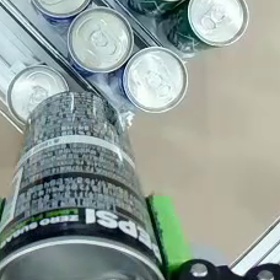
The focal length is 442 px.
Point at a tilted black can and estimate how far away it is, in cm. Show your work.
Location: (73, 165)
Opposite edges: (0, 223), (152, 223)
Apparent span = 152 - 0 = 152 px
True span ≈ 4.3 cm
Distance = focal length × true span / apparent span = 442 × 4.3 / 152 = 12.5 cm
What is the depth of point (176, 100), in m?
0.343
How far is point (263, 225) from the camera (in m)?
0.486
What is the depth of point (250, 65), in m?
0.485
